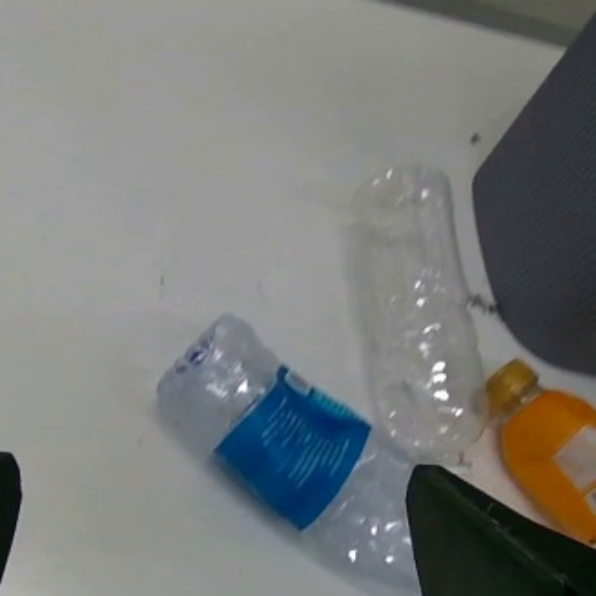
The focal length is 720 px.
need to line the fingers up with the blue label, which way, left or right?
Answer: Right.
The blue label: how far in front of the fingers, along the direction the hand points?
Answer: 12.7 centimeters.
Compute the distance from the fingertips to the orange bottle.
Answer: 33.4 centimeters.
